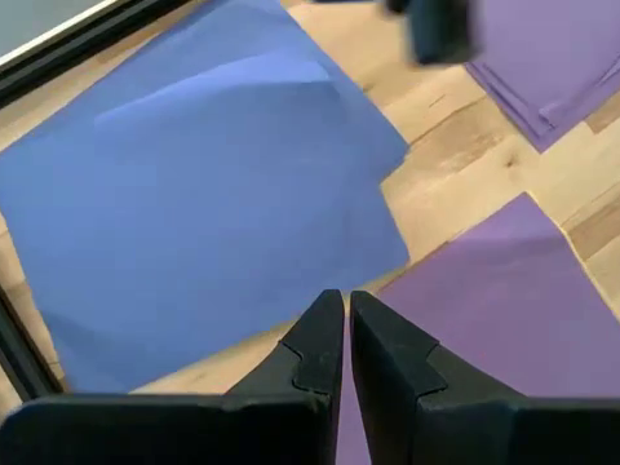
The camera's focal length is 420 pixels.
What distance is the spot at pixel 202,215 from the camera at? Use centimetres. 36 centimetres from the camera.
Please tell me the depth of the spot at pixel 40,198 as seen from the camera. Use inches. Estimated at 14 inches.
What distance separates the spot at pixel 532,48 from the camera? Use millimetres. I'd estimate 399 millimetres.
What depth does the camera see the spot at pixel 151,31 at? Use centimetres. 38 centimetres.
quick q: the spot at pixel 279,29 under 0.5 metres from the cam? yep
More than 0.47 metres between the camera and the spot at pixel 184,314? nope
